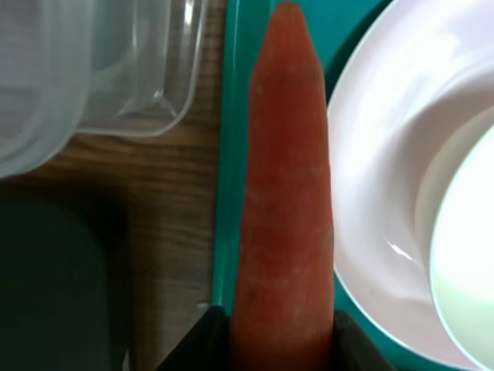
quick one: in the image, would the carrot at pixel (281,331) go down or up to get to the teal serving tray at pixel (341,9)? Up.
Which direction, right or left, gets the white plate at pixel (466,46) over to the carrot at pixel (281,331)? Left.
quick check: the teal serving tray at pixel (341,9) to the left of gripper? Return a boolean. False
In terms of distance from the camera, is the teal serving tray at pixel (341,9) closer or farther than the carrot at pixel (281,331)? Farther.
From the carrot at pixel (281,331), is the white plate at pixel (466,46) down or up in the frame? Up.
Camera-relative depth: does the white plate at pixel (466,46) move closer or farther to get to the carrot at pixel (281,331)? Closer.
